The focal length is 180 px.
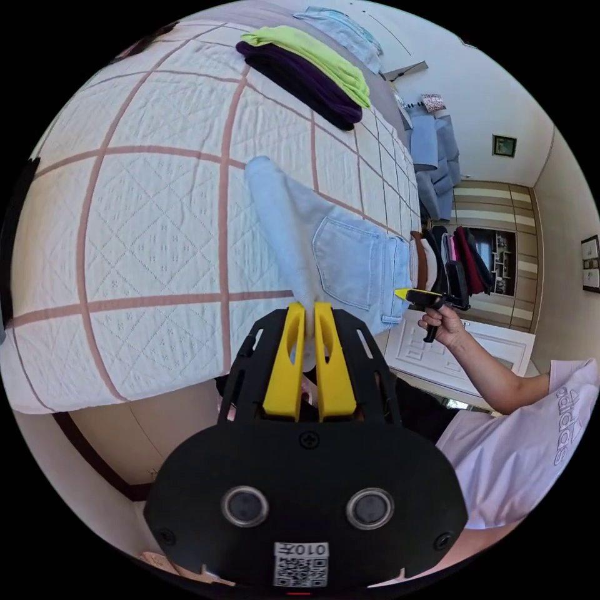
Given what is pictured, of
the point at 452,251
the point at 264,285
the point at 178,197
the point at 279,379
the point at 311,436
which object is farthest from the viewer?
the point at 452,251

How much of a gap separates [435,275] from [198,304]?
2.980 ft

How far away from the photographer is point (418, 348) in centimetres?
199.3

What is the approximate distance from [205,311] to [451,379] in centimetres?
259.3

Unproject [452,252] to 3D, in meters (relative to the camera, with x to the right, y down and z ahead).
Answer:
(0.660, -0.239, 0.586)

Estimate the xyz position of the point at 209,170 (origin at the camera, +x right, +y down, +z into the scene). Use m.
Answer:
(-0.117, -0.171, 0.161)

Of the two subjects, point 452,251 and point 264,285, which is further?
point 452,251

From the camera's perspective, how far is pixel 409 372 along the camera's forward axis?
6.809ft

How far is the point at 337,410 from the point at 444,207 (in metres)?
3.811

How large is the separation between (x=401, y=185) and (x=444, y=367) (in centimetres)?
216.1

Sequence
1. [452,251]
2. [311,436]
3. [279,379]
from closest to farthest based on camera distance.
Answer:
[311,436] → [279,379] → [452,251]

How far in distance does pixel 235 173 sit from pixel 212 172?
0.106 ft

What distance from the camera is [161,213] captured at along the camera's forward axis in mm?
140

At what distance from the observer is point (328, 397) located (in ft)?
0.216

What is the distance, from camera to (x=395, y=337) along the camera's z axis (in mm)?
2257

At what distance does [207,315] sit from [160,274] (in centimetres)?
7.5

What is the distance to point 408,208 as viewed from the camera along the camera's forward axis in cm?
68.3

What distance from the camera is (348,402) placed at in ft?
0.208

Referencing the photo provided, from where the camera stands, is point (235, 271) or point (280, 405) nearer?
point (280, 405)

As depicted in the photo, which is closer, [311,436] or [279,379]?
[311,436]

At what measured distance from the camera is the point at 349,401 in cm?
6.4

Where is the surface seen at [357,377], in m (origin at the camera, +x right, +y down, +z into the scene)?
(0.024, 0.031, 0.073)

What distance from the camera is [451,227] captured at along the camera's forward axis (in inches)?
96.93
